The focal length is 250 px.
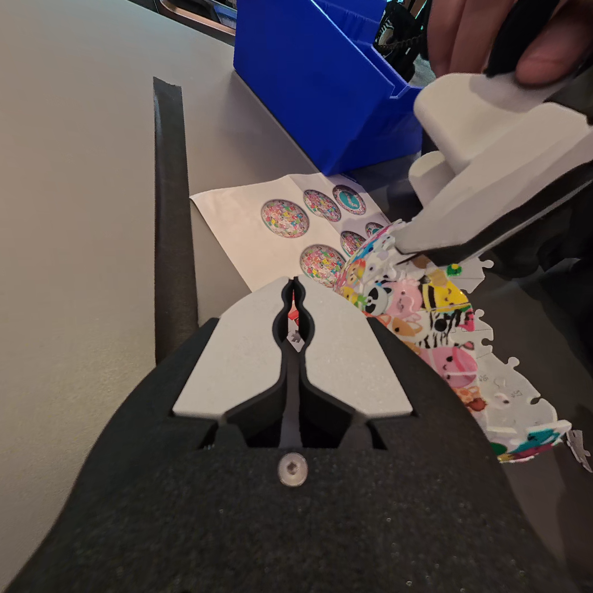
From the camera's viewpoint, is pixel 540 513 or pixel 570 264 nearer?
pixel 540 513

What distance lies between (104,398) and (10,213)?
0.119 meters

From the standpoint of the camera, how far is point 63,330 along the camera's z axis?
127 mm

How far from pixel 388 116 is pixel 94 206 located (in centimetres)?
26.2

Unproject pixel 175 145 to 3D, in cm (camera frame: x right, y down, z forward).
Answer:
(-10.4, -13.0, 21.4)

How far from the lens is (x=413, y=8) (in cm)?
242.8

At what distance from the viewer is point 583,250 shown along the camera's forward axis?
35.4 centimetres

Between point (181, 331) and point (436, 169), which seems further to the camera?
point (181, 331)

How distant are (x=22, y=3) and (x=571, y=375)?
2.276 ft

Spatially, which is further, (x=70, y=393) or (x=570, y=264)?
(x=570, y=264)

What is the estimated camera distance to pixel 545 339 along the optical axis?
0.335 meters

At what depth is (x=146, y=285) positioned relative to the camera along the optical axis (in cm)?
15.4

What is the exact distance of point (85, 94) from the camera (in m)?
0.198

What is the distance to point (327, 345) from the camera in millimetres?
83

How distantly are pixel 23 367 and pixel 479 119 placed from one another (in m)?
0.215

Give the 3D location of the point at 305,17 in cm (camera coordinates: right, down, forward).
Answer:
(0.8, -24.3, 21.7)

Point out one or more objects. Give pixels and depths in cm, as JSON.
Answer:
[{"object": "picture instruction sheet", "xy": [256, 218], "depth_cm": 21.6}, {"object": "black tape strip", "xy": [170, 208], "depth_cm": 18.4}, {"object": "partly built puzzle ball", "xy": [427, 308], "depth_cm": 9.4}, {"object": "blue bin", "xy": [321, 90], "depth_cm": 24.0}]

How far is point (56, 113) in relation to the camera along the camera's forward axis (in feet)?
0.590
